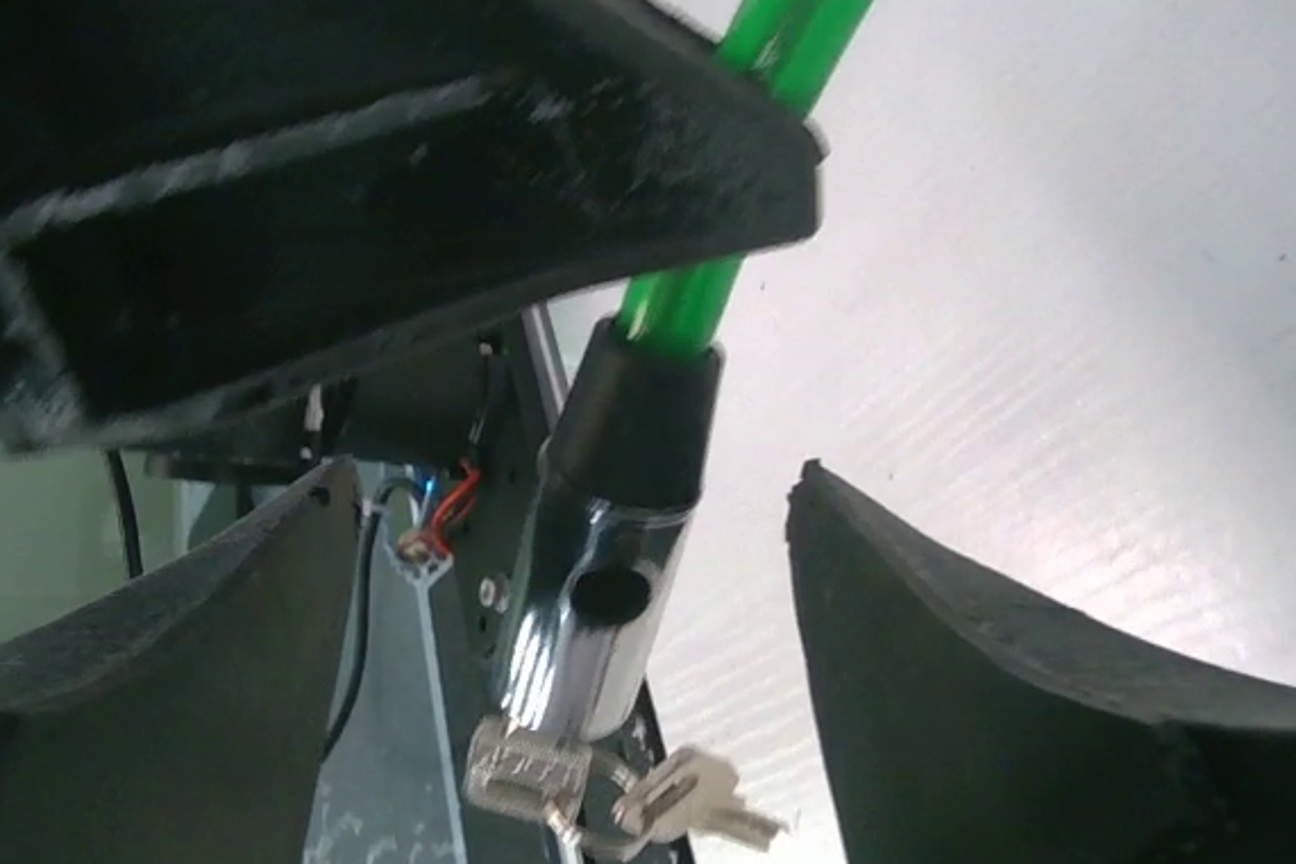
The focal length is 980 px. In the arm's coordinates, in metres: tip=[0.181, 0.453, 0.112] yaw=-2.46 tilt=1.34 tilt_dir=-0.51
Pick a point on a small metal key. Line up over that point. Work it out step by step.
Small metal key: at (686, 801)
Spot straight below the gripper: (1003, 518)
Offset right in the image ≈ -0.001 m
Offset up in the image ≈ -0.048 m
Image right, in the arm's axes = (cos(yaw), sin(yaw)) = (cos(-2.46), sin(-2.46)) = (-0.777, -0.630)
Image up, in the arm's axes = (-sin(yaw), cos(yaw)) = (0.630, -0.777)
Move = offset right · image right + offset up · image up = -0.001 · (-0.777, -0.630) + (-0.048) · (0.630, -0.777) = (-0.029, 0.038) m
New position = tip + move = (0.181, 0.453) + (-0.029, 0.038) = (0.152, 0.491) m
Distance to move = √((-0.029)² + 0.038²) = 0.048 m
Lined up to begin with (within 0.02 m)? 0.048 ≥ 0.02, so no
